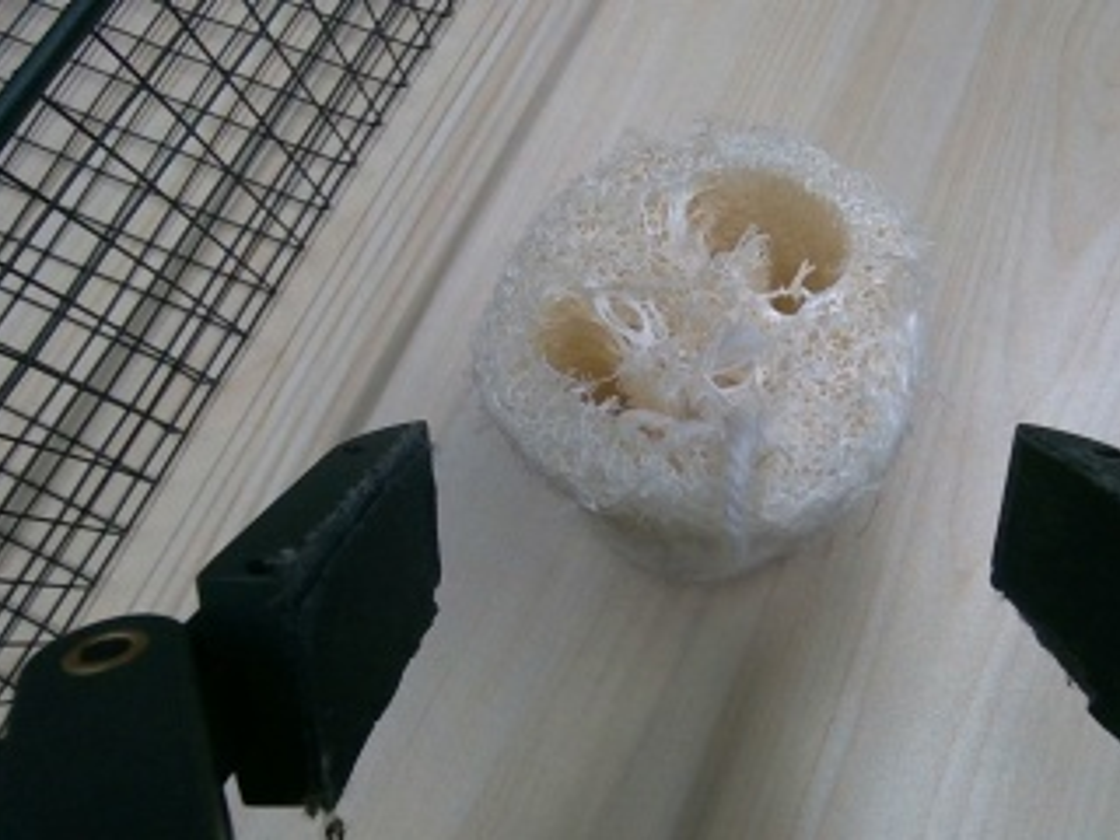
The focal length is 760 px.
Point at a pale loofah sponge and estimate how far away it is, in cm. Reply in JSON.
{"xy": [698, 334], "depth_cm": 9.9}
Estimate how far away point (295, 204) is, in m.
0.20
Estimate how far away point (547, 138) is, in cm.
20.0
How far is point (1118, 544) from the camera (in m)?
0.08
